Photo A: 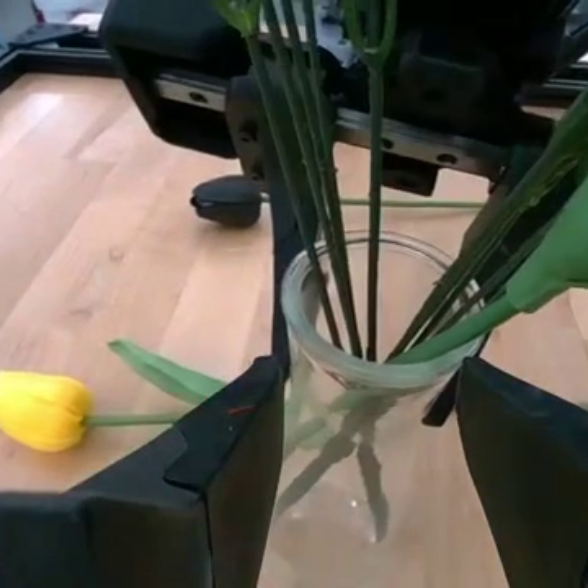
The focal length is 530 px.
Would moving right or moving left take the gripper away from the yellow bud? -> Right.
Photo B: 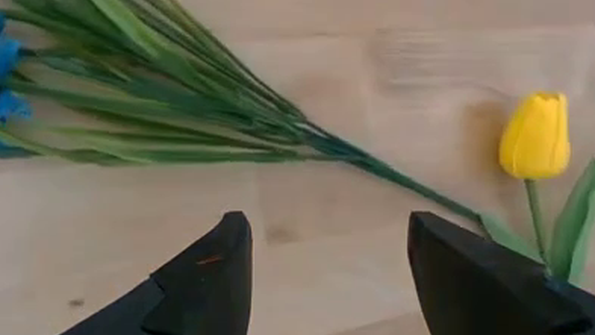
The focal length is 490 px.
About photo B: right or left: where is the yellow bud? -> Right.
